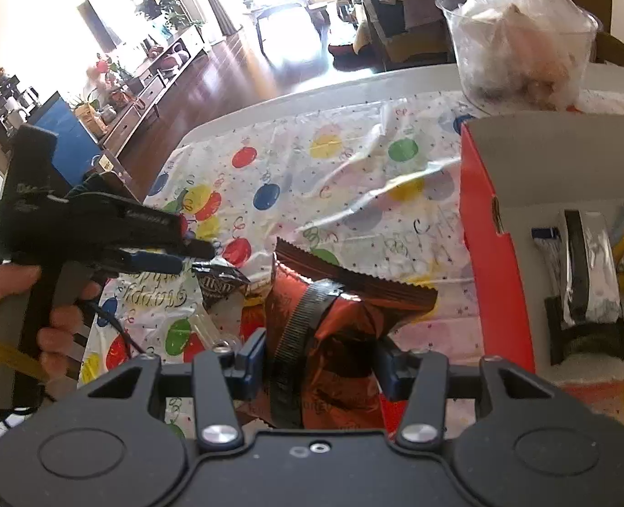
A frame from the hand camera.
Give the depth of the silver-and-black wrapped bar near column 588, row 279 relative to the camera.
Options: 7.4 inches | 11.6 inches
7.4 inches
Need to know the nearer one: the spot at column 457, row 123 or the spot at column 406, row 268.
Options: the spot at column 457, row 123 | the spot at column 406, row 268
the spot at column 406, row 268
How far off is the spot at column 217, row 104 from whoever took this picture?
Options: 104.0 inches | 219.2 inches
104.0 inches
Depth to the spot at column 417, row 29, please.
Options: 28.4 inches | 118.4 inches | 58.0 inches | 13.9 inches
58.0 inches
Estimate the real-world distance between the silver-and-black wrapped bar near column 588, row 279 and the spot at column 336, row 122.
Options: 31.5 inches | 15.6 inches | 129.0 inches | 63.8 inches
15.6 inches
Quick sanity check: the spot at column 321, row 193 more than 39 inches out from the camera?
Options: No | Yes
No
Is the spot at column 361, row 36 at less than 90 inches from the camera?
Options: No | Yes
Yes
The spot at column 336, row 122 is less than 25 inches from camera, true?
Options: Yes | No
Yes
